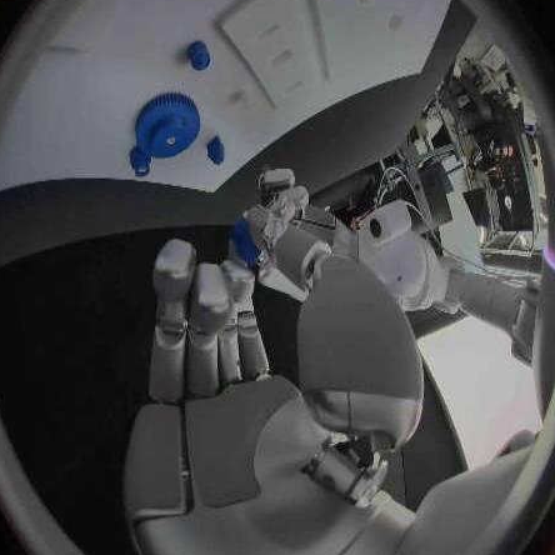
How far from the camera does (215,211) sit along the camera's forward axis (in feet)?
1.307

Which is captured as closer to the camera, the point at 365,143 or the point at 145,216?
the point at 145,216

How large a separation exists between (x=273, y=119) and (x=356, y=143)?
25.7 centimetres

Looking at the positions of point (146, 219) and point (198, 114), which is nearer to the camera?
point (198, 114)

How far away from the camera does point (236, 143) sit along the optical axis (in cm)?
19.6

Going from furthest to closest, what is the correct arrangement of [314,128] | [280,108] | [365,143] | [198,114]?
[365,143]
[314,128]
[280,108]
[198,114]

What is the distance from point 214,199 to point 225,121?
19.6cm

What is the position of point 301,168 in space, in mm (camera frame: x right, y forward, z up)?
(60, 375, 212)

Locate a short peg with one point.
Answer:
[198, 55]

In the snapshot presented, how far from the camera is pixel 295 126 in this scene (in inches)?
8.42

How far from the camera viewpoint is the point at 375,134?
0.998ft

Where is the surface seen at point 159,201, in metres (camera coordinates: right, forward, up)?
(-0.195, 0.228, 0.102)

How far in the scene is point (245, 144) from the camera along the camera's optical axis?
0.207m

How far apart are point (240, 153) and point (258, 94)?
0.093m

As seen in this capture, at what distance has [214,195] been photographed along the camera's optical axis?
0.316 meters

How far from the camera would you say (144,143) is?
0.104 meters

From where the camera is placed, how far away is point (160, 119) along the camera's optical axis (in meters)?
0.096

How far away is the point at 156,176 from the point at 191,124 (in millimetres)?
93
